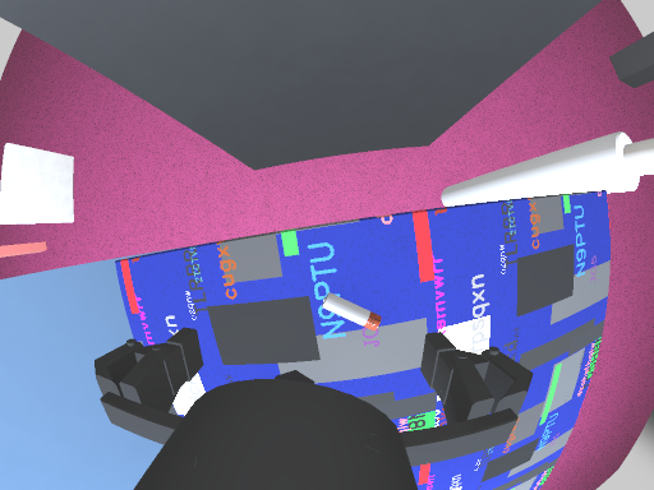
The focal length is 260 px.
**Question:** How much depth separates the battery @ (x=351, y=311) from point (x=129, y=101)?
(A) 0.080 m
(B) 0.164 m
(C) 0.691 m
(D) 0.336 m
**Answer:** (C) 0.691 m

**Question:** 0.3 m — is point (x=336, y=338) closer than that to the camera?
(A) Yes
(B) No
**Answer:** (A) Yes

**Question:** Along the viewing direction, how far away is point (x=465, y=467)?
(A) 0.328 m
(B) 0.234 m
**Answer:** (B) 0.234 m

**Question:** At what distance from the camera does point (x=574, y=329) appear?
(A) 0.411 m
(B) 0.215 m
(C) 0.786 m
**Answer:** (B) 0.215 m

